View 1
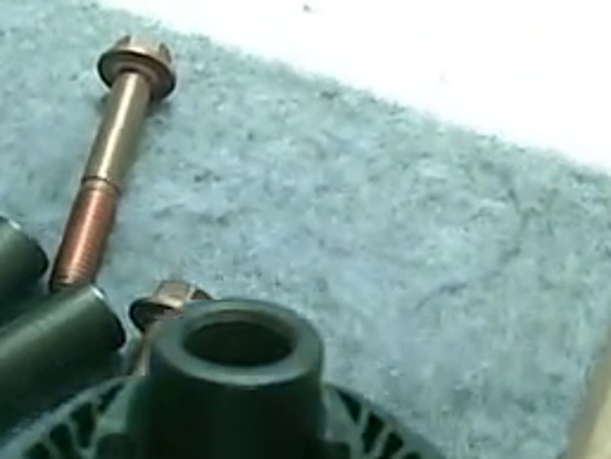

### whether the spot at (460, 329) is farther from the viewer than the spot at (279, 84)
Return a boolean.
false

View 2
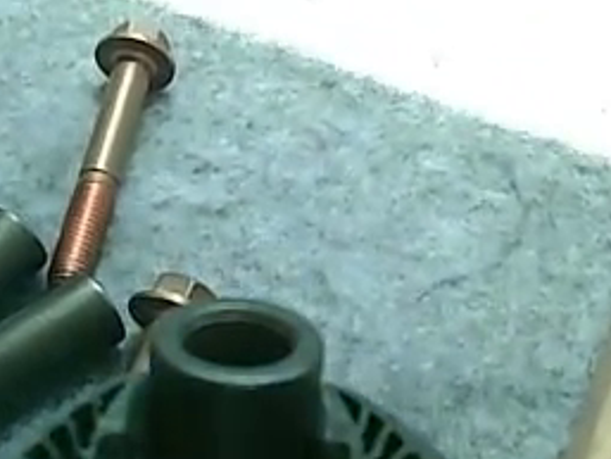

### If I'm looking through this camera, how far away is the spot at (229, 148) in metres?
0.270 metres

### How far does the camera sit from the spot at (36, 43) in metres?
0.287 metres

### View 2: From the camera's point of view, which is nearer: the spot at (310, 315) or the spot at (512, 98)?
the spot at (310, 315)

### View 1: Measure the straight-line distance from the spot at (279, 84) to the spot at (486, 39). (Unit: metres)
0.063 metres

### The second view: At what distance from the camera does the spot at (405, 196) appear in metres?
0.264 metres

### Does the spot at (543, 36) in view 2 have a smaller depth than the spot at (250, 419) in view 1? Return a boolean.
false

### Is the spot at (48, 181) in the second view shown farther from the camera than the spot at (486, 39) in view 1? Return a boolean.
false

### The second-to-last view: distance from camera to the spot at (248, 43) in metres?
0.298 metres

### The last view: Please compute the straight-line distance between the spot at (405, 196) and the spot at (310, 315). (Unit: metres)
0.042 metres

